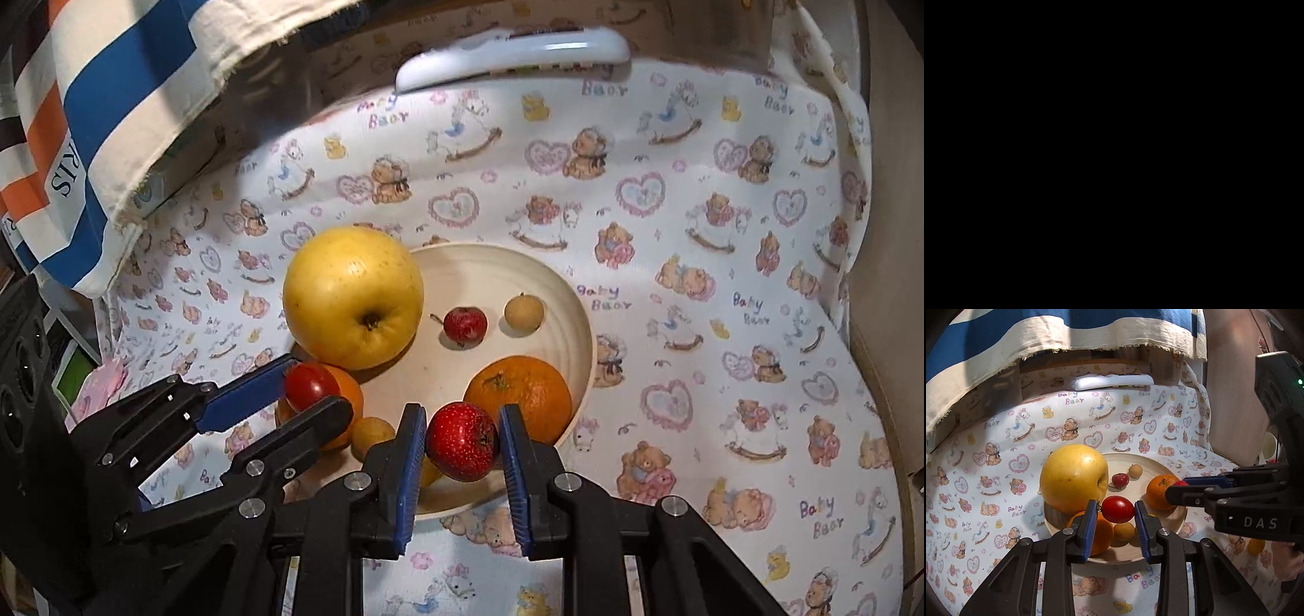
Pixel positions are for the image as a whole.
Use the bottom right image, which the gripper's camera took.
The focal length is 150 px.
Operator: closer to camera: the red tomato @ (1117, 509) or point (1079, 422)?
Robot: The red tomato @ (1117, 509) is closer to the camera.
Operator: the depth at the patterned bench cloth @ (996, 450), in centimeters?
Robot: About 16.4 centimeters from the camera.
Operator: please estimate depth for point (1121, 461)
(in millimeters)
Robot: Depth: 265 millimeters.
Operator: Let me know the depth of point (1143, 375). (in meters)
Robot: About 0.220 meters from the camera.
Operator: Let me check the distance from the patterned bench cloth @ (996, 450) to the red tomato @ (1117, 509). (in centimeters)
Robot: About 19.5 centimeters, straight-line.
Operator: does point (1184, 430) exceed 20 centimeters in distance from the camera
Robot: Yep
